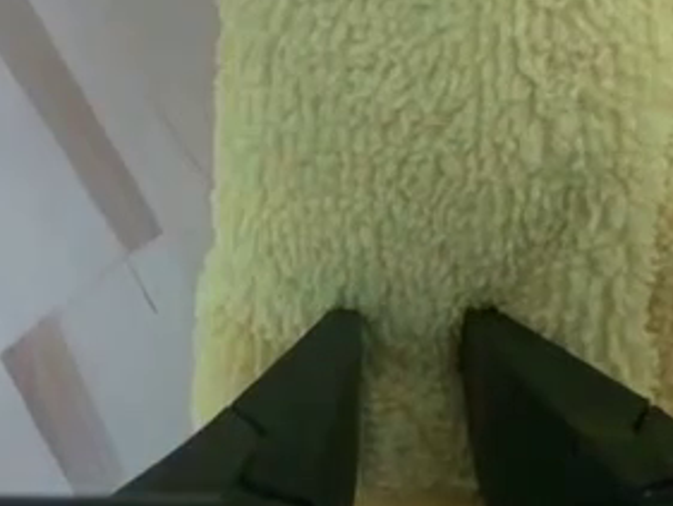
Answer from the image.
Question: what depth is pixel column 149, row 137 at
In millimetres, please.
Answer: Roughly 131 mm.

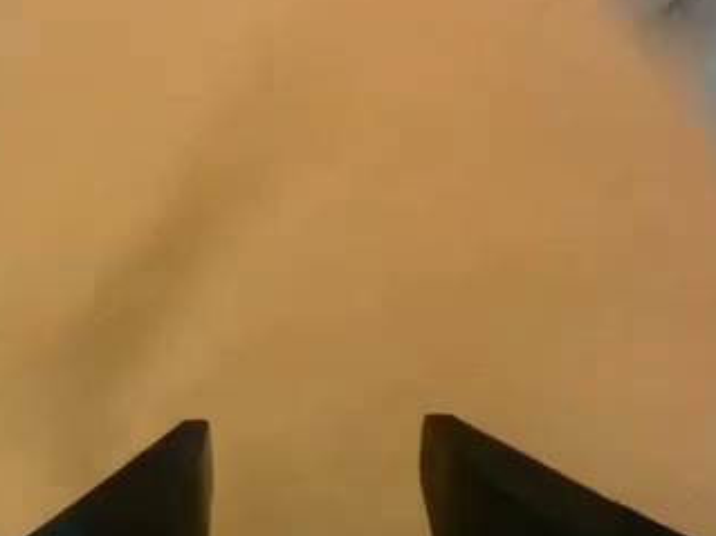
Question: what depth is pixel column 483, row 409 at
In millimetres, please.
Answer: Roughly 137 mm.

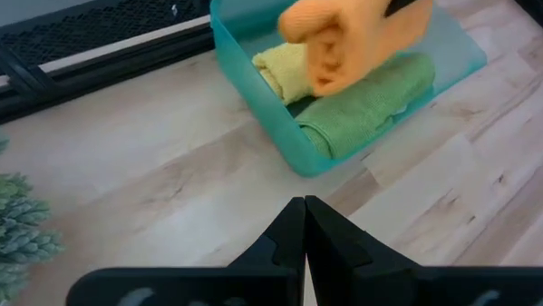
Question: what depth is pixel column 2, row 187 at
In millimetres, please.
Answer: Roughly 146 mm.

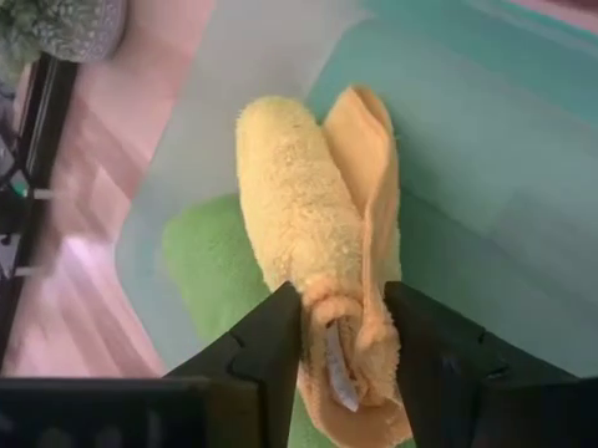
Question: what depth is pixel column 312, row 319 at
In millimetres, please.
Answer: Roughly 91 mm.

